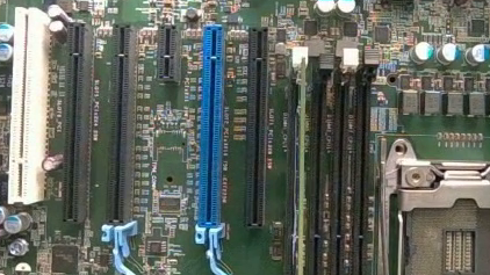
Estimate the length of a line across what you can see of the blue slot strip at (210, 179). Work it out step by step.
Actual size ≈ 11.1 cm
Edges: (205, 25), (214, 274)
Size in the image = sqrt((214 - 205)^2 + (274 - 25)^2) = 249 px
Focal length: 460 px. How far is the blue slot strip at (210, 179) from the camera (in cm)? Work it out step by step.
Depth = focal length * actual size / size in the image = 460 * 11.1 / 249 = 20.5 cm
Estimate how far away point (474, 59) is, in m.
0.21
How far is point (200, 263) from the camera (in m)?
0.21
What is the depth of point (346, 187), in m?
0.21
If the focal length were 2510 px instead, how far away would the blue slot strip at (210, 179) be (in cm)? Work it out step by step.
Depth = focal length * actual size / size in the image = 2510 * 11.1 / 249 = 111.9 cm
